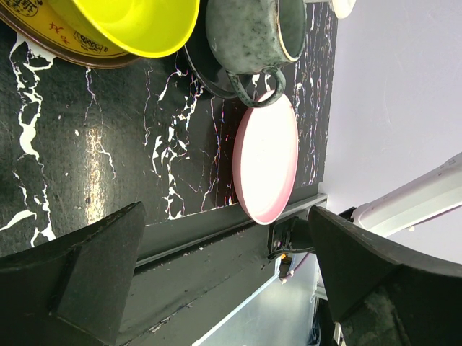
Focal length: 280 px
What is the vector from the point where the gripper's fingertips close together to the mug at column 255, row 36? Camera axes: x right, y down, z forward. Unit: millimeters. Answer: (23, -144, 101)
